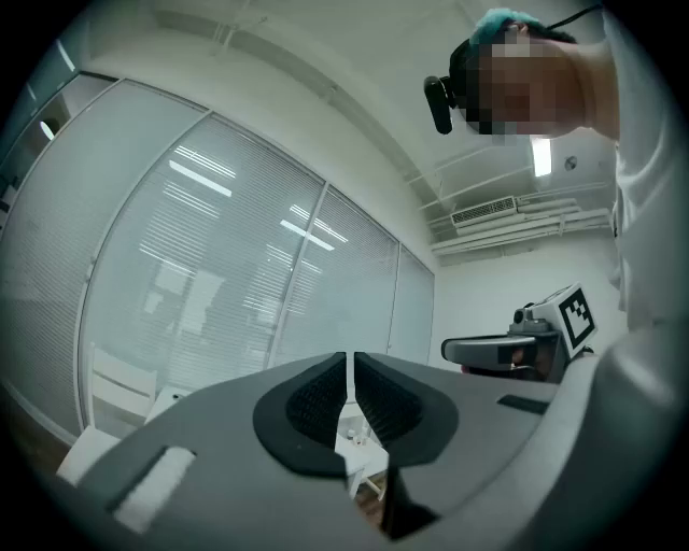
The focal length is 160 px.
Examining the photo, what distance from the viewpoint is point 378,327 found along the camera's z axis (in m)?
1.477

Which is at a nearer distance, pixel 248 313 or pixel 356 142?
pixel 248 313

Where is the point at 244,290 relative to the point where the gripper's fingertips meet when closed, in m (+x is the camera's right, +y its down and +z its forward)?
(-0.572, 0.033, 0.715)

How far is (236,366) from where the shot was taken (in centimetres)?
72.9

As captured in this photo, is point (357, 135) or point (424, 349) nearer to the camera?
point (357, 135)

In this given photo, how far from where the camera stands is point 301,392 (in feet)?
0.204

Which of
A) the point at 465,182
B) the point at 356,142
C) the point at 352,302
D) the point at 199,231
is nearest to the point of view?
the point at 199,231

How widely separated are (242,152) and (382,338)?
1920mm

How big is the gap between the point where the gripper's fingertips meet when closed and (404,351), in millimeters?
1919

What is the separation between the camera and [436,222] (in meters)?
2.597

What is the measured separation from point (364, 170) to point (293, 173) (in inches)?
36.03

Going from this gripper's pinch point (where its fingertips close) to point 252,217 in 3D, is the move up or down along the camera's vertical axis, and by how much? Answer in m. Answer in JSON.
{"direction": "up", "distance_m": 0.402}

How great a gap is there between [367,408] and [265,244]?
1015mm

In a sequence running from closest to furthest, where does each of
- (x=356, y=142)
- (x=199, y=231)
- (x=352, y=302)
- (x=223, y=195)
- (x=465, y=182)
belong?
(x=199, y=231)
(x=223, y=195)
(x=352, y=302)
(x=356, y=142)
(x=465, y=182)

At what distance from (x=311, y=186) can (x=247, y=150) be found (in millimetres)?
553

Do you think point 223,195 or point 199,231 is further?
point 223,195

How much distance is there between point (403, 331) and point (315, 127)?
7.722 ft

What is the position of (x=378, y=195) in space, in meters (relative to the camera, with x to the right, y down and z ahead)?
(0.377, -0.916, 1.740)

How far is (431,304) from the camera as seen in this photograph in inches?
90.70

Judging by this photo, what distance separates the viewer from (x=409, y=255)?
2.021m

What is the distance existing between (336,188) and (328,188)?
7.4 centimetres

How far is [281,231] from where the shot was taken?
3.289 ft

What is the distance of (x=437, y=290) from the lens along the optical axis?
252.4cm

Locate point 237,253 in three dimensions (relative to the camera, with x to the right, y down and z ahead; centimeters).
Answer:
(-61.1, -12.1, 81.6)

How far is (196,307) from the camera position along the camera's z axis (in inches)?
25.53

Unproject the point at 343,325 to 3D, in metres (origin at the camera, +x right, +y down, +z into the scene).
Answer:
(-0.012, 0.395, 1.227)

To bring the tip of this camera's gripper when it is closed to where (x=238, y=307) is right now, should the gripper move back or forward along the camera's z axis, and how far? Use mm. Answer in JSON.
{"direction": "forward", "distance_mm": 681}
